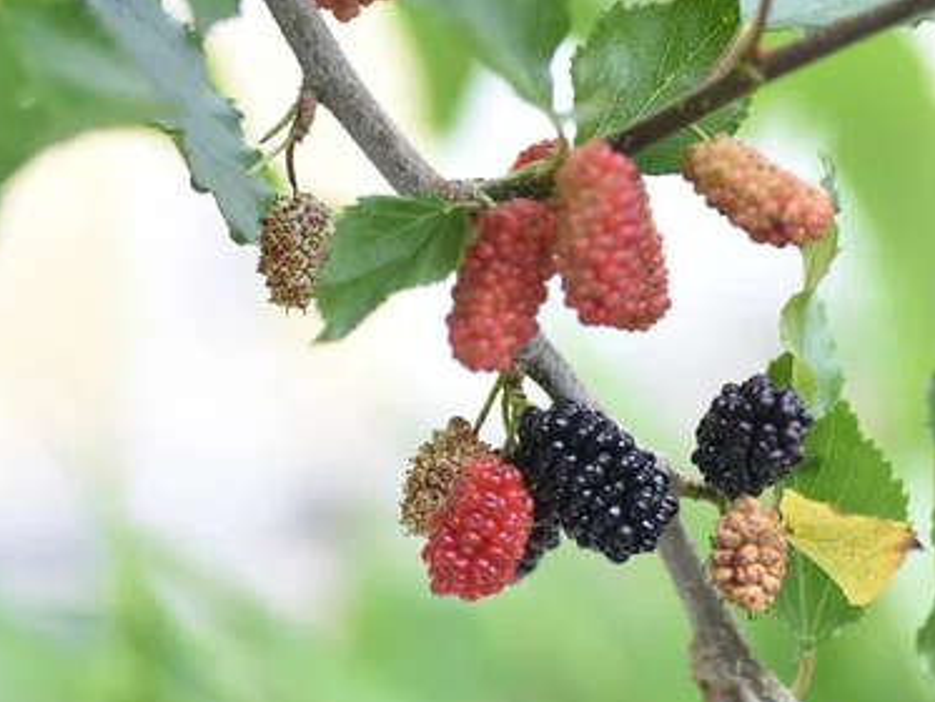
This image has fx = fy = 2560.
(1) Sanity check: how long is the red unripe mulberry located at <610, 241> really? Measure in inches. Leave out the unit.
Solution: 0.9
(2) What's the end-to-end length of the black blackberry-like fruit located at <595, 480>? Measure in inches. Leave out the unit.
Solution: 0.9
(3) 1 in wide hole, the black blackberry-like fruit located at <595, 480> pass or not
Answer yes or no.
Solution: yes
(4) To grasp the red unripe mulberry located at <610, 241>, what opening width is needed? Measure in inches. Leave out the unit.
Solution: 0.4
